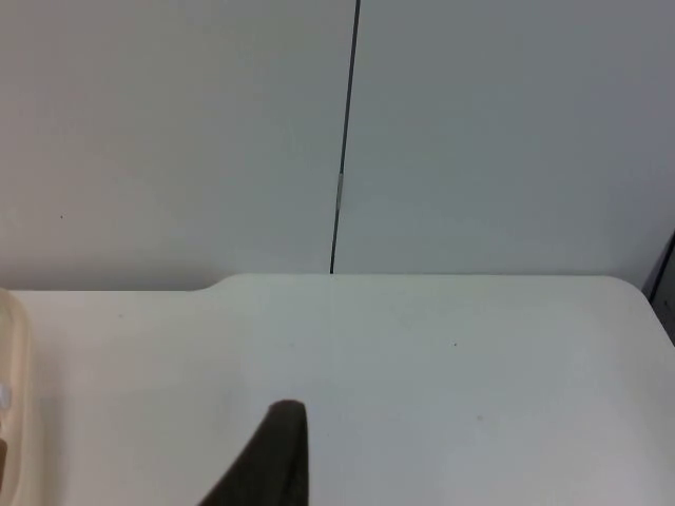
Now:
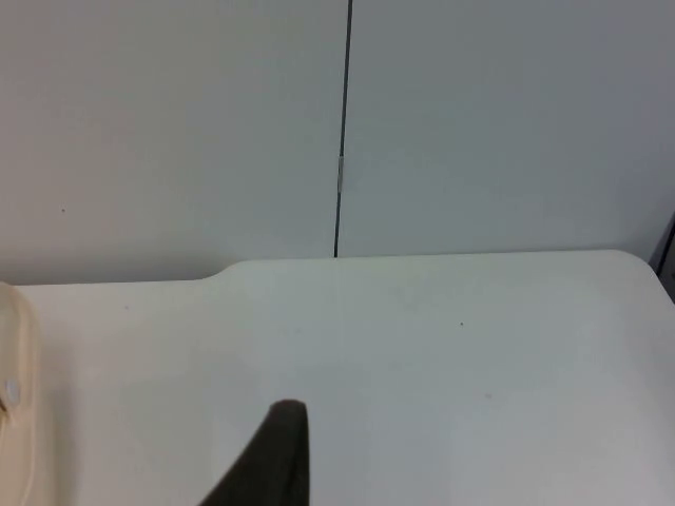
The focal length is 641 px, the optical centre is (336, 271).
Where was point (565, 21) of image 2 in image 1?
[566, 49]
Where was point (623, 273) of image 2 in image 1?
[617, 299]
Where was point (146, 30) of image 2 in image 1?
[152, 42]
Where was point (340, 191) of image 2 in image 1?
[338, 207]
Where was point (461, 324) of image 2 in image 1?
[454, 344]
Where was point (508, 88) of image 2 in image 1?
[508, 112]
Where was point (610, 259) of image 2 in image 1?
[604, 285]
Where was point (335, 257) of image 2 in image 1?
[331, 274]
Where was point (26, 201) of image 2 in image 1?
[26, 207]
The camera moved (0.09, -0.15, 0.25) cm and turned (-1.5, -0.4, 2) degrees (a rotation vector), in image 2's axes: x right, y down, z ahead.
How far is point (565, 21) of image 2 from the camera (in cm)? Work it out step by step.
Match in image 1: (566, 49)
Lens distortion: small
Corrected for the turn = (566, 49) rotated by (1.5, 0.4, -2) degrees = (565, 21)
Parallax in x = 565 - 565 = 0 px, too small to triangulate
Estimated depth ≈ 59.4 cm
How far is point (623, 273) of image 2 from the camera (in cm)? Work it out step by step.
Match in image 1: (617, 299)
Lens distortion: small
Corrected for the turn = (617, 299) rotated by (1.5, 0.4, -2) degrees = (623, 272)
Parallax in y = 272 - 273 = -1 px, too small to triangulate
Estimated depth ≈ 77.8 cm
